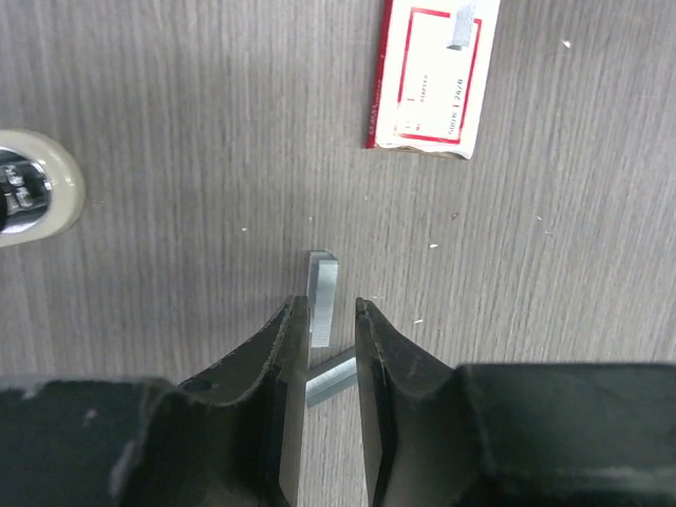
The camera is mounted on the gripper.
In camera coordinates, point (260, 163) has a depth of 154 mm.
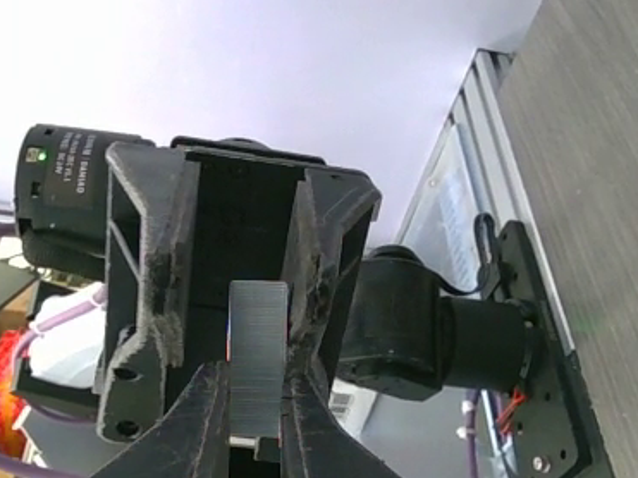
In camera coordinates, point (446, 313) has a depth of 446 mm.
